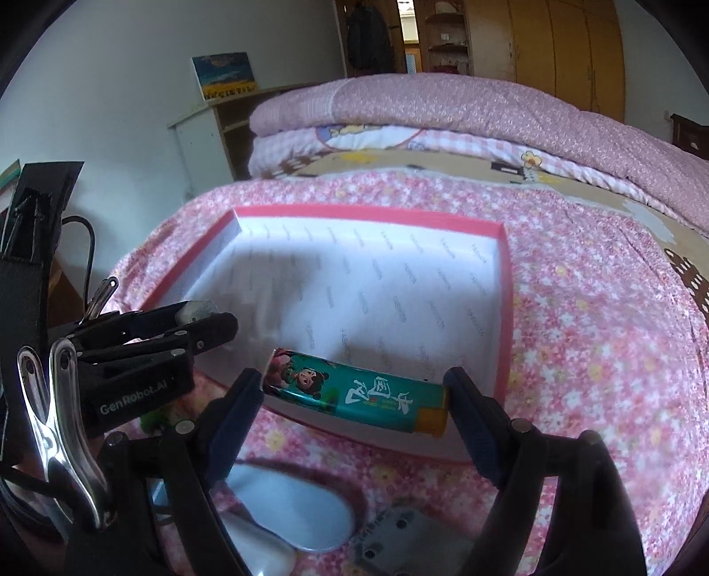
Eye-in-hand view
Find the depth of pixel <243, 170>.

approx. 119.4 cm

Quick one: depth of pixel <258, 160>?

approx. 70.9 cm

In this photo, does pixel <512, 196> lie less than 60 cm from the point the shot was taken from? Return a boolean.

true

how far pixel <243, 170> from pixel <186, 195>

approx. 39.4 cm

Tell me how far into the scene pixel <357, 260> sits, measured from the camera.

approx. 22.4 cm

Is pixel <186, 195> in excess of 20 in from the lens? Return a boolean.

true

